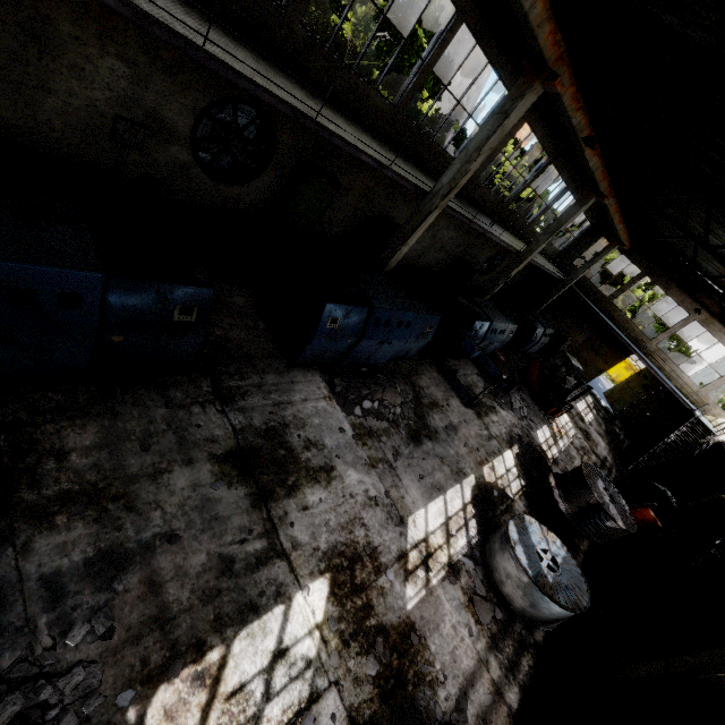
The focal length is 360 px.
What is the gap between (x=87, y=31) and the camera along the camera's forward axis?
6484mm

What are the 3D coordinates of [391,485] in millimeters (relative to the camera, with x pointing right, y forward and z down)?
(633, 7949, 2695)

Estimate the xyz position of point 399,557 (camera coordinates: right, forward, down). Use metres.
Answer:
(0.70, 6.86, 3.70)

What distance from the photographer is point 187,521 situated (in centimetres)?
505

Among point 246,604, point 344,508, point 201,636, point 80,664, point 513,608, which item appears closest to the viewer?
point 80,664

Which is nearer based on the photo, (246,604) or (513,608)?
(246,604)

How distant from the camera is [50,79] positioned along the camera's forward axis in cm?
674

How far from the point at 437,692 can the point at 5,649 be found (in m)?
5.65

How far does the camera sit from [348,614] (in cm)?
560

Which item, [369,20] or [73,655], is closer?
[73,655]

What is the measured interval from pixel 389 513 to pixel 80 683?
5.06 m

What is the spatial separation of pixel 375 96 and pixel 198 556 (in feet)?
38.4

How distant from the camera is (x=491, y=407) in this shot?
1394 centimetres

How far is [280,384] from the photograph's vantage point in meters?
7.82

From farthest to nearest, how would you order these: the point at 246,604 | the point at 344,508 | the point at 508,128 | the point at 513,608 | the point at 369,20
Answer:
the point at 369,20 → the point at 508,128 → the point at 513,608 → the point at 344,508 → the point at 246,604

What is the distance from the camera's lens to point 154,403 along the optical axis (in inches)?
230

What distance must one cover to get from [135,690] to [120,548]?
1.44 m

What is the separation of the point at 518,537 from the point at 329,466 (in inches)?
179

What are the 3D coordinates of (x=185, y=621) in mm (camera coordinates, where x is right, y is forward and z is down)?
(-2130, 4355, 3110)

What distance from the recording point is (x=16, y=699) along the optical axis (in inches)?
128

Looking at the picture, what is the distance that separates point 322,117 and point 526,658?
11.9m

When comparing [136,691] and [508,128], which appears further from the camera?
[508,128]

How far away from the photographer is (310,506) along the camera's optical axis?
6.39 meters
